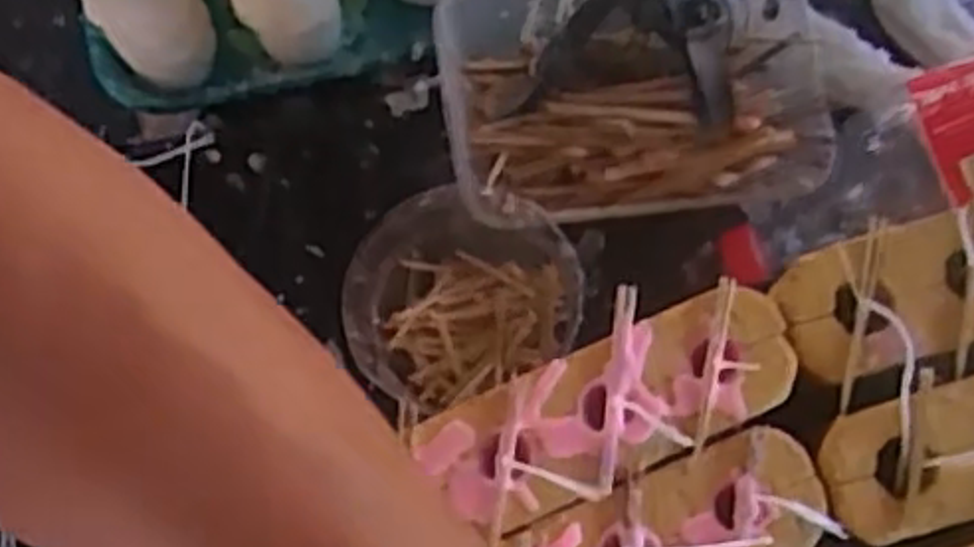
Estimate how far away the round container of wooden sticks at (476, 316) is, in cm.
54.8
